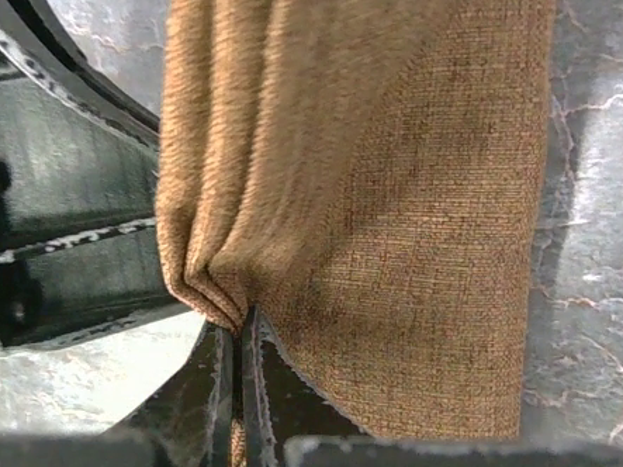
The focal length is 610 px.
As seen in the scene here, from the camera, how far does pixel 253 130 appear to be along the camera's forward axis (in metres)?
0.101

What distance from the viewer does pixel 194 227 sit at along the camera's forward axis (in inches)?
4.22

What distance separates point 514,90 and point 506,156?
1.4cm

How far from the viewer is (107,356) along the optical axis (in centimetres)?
24.2

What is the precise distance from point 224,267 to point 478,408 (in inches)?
2.66

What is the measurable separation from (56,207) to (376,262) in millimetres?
76

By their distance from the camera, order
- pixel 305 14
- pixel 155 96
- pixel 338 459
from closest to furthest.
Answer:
pixel 338 459 < pixel 305 14 < pixel 155 96

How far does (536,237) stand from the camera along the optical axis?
146mm

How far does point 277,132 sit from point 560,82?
2.81 inches

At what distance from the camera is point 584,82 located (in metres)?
0.138

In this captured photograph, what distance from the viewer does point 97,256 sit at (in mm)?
143

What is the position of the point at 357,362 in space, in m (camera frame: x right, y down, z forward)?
(0.011, 0.030, 0.144)

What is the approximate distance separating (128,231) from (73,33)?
0.131 m

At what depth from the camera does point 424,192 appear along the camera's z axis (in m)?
0.136

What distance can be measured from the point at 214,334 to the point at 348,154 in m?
0.047

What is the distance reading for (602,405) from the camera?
0.142 metres

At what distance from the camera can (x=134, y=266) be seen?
146mm

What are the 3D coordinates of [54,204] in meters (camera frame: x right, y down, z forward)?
(-0.061, -0.007, 0.138)

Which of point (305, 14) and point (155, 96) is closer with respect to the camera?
point (305, 14)

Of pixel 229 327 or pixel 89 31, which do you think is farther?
pixel 89 31

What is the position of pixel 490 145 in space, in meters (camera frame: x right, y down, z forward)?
(0.037, -0.018, 0.133)

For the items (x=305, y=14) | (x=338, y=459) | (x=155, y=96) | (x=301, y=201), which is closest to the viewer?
(x=338, y=459)

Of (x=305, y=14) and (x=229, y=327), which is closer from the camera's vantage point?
(x=305, y=14)
